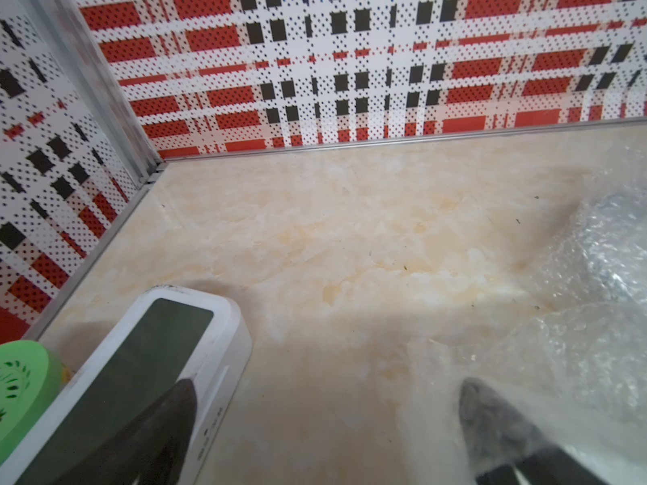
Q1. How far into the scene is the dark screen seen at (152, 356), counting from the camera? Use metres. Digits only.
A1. 0.17

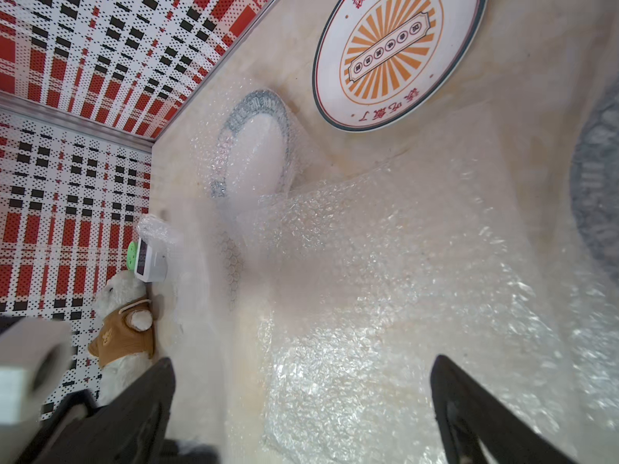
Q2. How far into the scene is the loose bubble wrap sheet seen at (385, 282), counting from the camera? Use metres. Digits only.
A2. 0.25

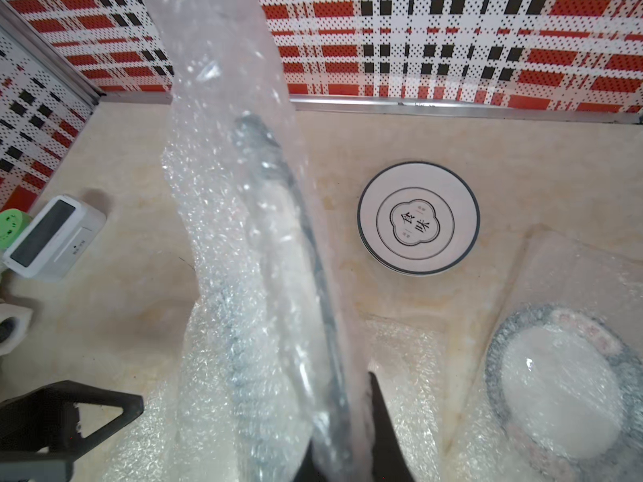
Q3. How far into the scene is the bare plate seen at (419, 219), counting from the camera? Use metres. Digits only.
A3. 0.41

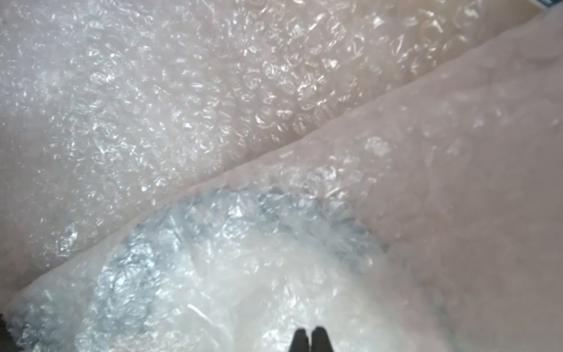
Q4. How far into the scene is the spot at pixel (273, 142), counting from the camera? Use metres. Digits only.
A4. 0.15

